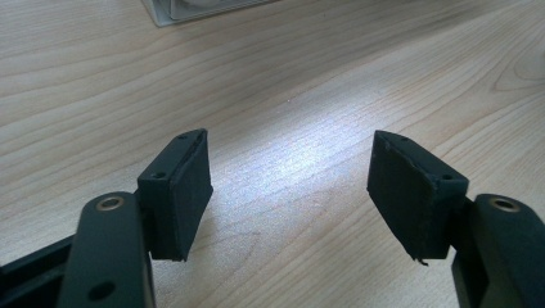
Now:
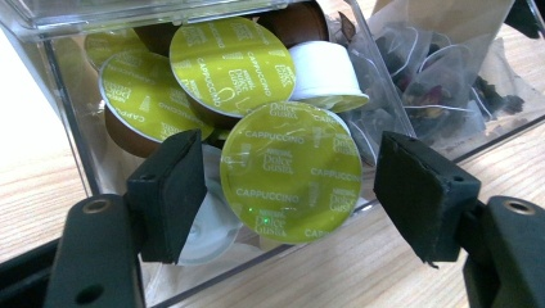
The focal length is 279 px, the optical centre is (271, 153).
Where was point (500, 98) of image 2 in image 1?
out of view
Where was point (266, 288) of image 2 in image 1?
[274, 48]
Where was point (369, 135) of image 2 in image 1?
out of view
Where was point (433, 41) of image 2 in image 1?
out of view
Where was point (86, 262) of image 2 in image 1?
on the gripper
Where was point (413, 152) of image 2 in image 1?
on the gripper
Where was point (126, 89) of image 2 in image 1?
out of view
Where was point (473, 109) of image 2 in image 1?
out of view
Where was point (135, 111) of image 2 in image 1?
out of view
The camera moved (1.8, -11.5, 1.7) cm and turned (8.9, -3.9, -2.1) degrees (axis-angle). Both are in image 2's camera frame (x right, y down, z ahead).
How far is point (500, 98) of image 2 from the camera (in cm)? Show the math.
In image 1: out of view, so can't triangulate
Depth by eye ≈ 18.5 cm
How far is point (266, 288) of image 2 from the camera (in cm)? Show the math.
In image 1: (274, 48)
Lens distortion: small
With the camera's turn undone = (274, 48) rotated by (-8.9, 3.9, 2.1) degrees = (295, 95)
Shift in y = 95 − 288 = -193 px
Pixels from centre = 95 − 153 = -58 px
Depth = (focal length × move down − pixels from centre × move ahead) ÷ shift = (279 × (-11.5) − (-58) × 1.7) ÷ (-193) = (-3208.5 − (-98.6)) ÷ (-193) = -3109.9 ÷ (-193) = 16.1 cm
